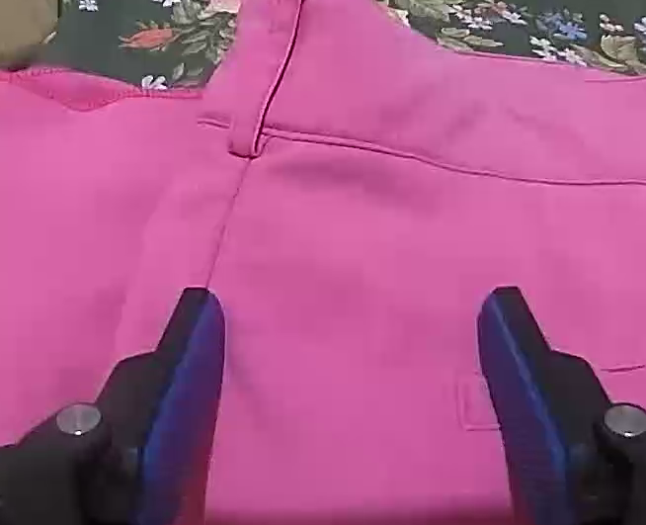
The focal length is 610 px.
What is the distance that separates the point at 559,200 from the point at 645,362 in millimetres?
46

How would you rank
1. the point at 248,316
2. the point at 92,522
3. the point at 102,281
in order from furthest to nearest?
the point at 102,281 → the point at 248,316 → the point at 92,522

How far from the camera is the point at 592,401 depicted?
8.3 cm

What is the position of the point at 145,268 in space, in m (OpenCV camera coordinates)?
(-0.040, 0.002, 0.134)

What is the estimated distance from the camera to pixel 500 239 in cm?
13.6

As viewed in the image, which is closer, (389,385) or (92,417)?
(92,417)

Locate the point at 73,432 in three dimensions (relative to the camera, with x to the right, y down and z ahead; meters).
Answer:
(-0.034, 0.025, 0.077)

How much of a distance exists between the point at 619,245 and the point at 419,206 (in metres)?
0.052

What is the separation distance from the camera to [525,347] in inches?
3.83

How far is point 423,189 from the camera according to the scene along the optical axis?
0.460ft

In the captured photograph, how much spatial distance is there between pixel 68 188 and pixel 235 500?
3.81 inches

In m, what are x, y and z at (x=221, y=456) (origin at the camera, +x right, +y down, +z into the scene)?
(-0.019, 0.038, 0.112)

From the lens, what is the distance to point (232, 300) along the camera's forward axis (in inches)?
4.93

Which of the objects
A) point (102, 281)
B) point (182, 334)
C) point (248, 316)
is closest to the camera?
point (182, 334)

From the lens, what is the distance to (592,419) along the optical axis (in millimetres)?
80

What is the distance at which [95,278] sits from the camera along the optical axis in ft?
0.474

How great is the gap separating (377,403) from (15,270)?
100 millimetres

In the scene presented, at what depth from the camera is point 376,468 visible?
0.110 m

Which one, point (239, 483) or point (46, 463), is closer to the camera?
point (46, 463)

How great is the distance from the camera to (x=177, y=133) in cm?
16.1

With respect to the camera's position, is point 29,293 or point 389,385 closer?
point 389,385

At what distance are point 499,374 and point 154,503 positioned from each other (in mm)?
62
